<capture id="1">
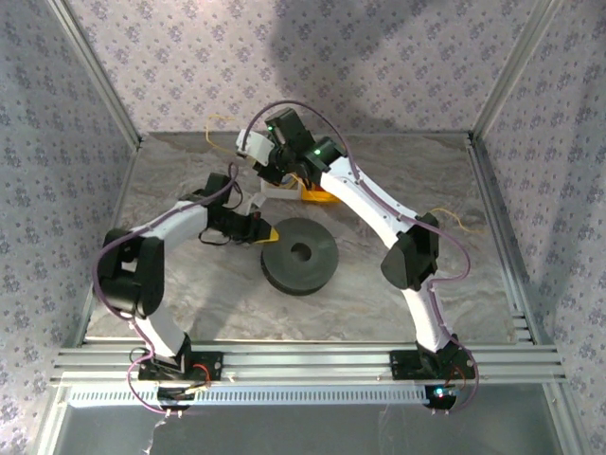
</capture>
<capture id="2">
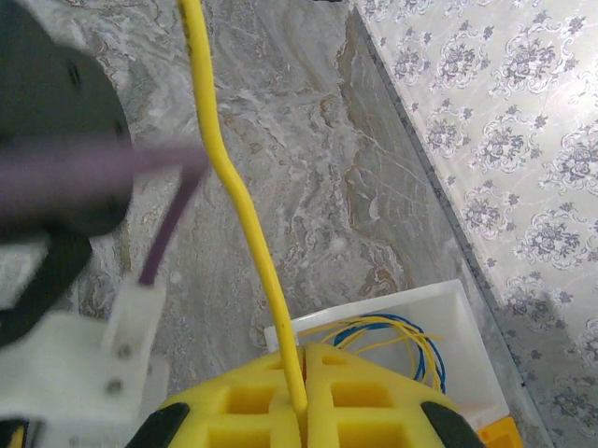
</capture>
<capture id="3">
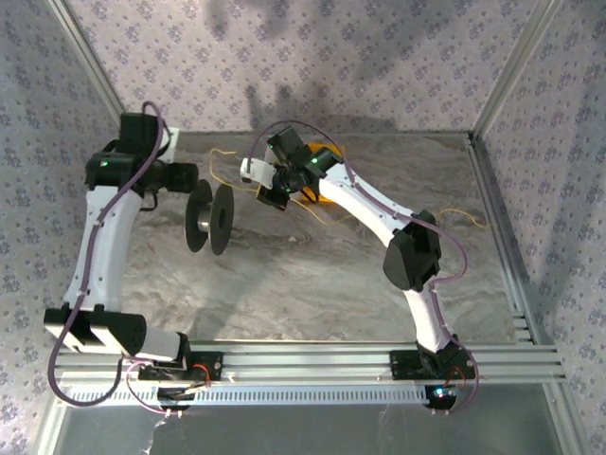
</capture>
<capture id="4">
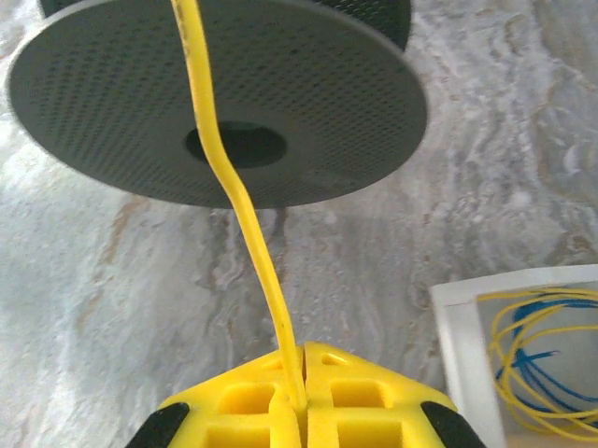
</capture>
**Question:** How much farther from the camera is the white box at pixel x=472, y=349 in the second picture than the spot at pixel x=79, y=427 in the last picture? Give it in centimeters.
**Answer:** 8.8 cm.

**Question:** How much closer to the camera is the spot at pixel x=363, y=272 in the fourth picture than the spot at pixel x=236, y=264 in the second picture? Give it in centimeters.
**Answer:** 6.4 cm.

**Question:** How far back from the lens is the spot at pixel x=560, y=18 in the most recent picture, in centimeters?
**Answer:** About 38.2 cm.

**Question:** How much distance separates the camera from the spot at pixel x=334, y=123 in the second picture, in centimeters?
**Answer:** About 46.4 cm.

